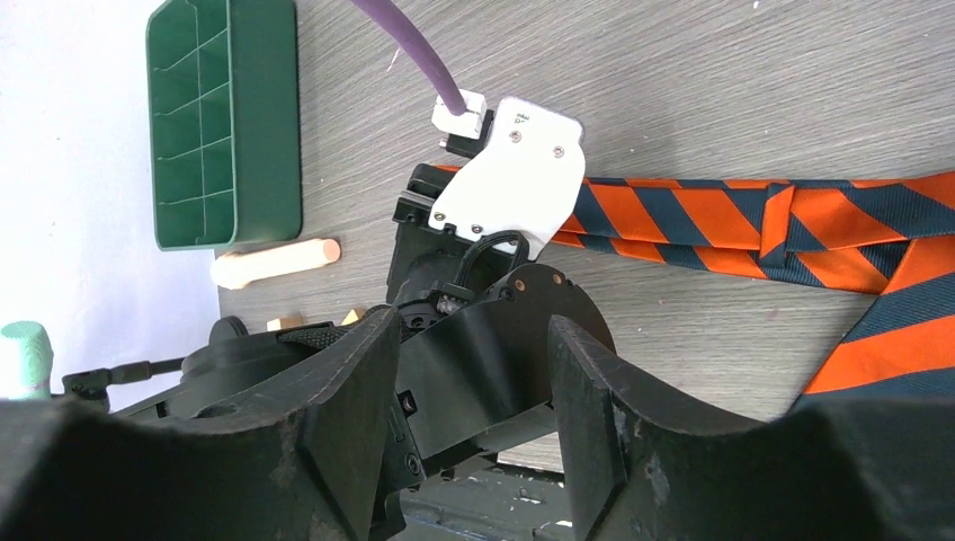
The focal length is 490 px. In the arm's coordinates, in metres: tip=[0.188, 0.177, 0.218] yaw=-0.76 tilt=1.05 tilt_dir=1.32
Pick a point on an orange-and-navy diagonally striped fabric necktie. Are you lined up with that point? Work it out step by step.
Orange-and-navy diagonally striped fabric necktie: pixel (854, 236)
Spot straight below the gripper: (470, 327)
Offset right in the image ~ 0.083 m
Offset up in the image ~ 0.033 m
Image right, in the arm's axes = (cos(yaw), sin(yaw)) = (cos(-0.76), sin(-0.76)) = (0.725, -0.689)
Image up, in the arm's axes = (-sin(yaw), cos(yaw)) = (0.689, 0.725)
Move = offset right * image right + offset up * image up = 0.083 * (0.725, -0.689) + 0.033 * (0.689, 0.725) = (0.083, -0.033) m
New position = tip + move = (0.188, 0.177) + (0.083, -0.033) = (0.271, 0.144) m
Distance to move = sqrt(0.083**2 + (-0.033)**2) = 0.089 m
Lined up (within 0.02 m)? 0.089 >= 0.02, so no
